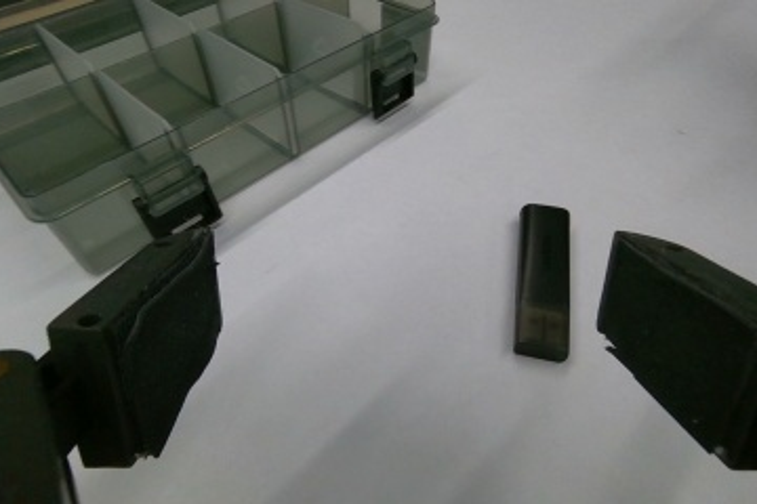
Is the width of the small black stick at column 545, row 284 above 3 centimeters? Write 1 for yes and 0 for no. 0
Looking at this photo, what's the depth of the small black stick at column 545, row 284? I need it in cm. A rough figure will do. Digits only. 15
